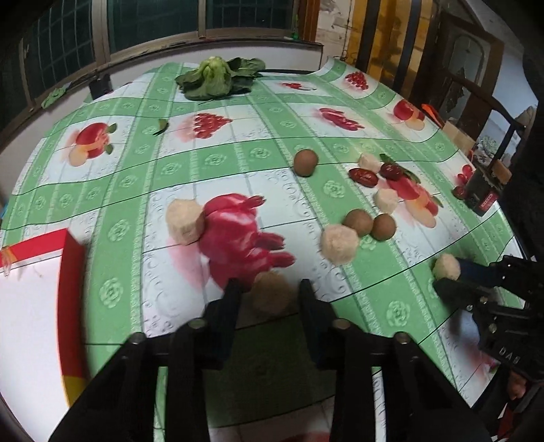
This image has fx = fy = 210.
The distance between the lens and the surface at [217, 145] is 21.7 cm.
The image puts the surface at [270, 386] at a depth of 9.0 cm.
Seen from the camera, the surface at [169, 233] lies at a depth of 14.5 cm.
The distance between the lens and the surface at [113, 328] is 9.8 cm.
The straight-line distance between the surface at [217, 145] and the surface at [205, 106] is 14.7 cm.
